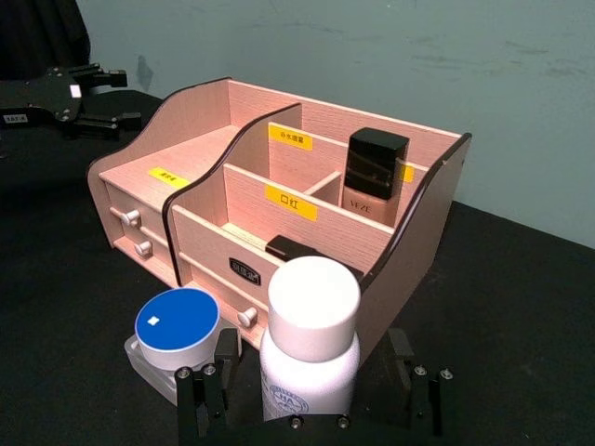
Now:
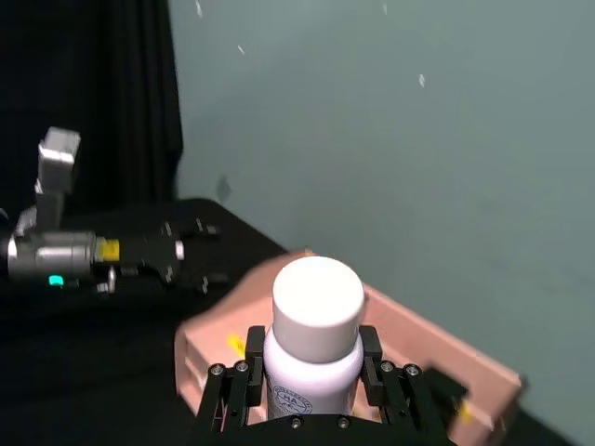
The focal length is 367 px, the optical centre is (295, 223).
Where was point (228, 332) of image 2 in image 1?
[149, 165]
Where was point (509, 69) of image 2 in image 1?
out of view
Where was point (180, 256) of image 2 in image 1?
[77, 96]
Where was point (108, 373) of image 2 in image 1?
[30, 243]
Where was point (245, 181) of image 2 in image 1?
[164, 54]
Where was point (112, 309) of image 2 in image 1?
[27, 192]
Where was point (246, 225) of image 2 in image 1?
hidden
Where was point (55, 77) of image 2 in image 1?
out of view
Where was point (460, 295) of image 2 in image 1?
[403, 109]
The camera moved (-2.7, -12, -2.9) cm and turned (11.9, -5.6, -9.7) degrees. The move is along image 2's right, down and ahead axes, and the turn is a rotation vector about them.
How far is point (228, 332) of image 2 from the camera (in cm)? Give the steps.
Match in image 1: (149, 165)
Lens distortion: small
With the camera's turn undone = (149, 165) rotated by (-11.9, 5.6, 9.7) degrees = (196, 222)
Parallax in y = 222 − 332 = -110 px
Pixels from centre = 222 − 223 = -1 px
Depth = (focal length × move down − pixels from centre × move ahead) ÷ parallax = (367 × (-12) − (-1) × (-2.9)) ÷ (-110) = (-4404 − 2.9) ÷ (-110) = -4406.9 ÷ (-110) = 40.1 cm
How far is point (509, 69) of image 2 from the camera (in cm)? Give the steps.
Match in image 1: out of view, so can't triangulate
Depth by eye ≈ 40.8 cm
